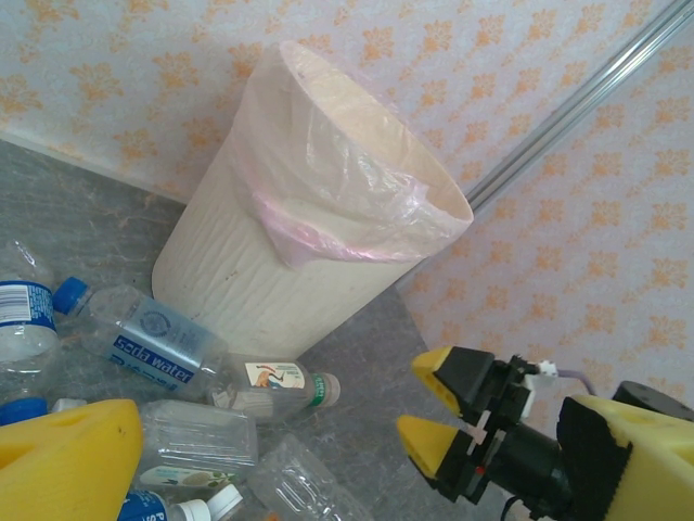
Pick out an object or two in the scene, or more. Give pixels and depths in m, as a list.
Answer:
- pink liner [325,163]: 0.327 m

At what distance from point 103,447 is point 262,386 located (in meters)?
0.356

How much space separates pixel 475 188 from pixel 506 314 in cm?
27.5

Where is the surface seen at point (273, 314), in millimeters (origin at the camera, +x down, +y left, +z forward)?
(52, 68, 425)

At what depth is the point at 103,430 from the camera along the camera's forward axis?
8.2 centimetres

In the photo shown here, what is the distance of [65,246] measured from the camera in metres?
0.453

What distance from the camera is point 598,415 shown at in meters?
0.079

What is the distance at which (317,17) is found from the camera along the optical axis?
0.558m

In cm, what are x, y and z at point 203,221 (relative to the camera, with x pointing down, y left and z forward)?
(-3.9, 13.7, 42.2)

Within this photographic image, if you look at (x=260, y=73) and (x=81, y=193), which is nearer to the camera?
(x=260, y=73)

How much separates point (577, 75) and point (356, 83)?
502 millimetres

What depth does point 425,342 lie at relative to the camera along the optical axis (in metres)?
0.947

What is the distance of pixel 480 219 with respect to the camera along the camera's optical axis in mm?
923

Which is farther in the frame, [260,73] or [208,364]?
[208,364]

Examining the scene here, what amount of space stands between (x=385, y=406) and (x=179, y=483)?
353 millimetres

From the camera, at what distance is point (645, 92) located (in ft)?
2.461

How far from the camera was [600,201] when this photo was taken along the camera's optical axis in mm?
761

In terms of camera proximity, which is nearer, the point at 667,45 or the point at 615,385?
the point at 615,385
